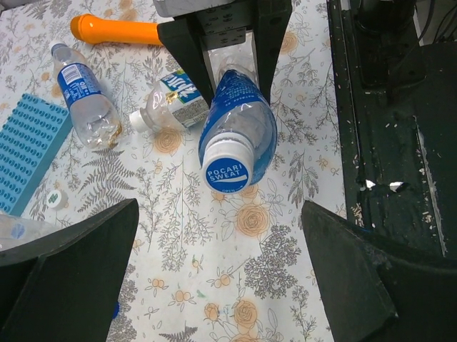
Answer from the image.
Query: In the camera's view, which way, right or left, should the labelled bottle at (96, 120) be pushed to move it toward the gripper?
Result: right
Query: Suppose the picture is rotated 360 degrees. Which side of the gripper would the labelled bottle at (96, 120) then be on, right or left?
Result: left
